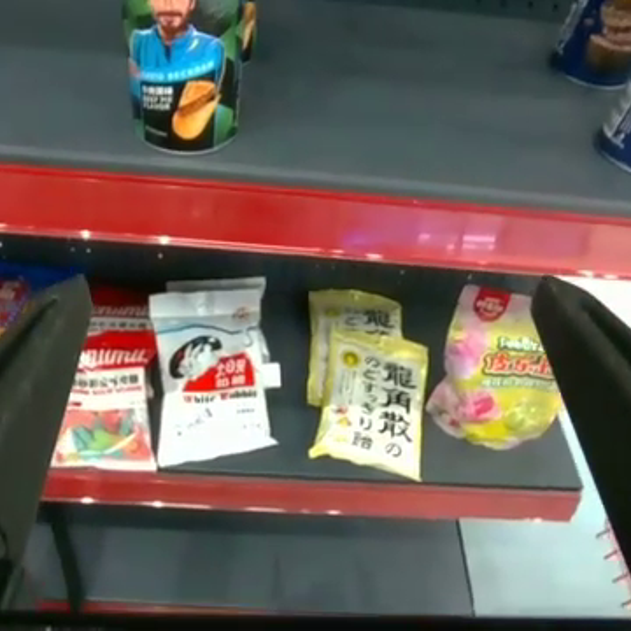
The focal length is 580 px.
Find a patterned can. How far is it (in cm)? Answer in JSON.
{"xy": [183, 32], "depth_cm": 29.4}
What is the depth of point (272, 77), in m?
0.429
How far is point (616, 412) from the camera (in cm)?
9.4
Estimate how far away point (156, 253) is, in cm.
80.2
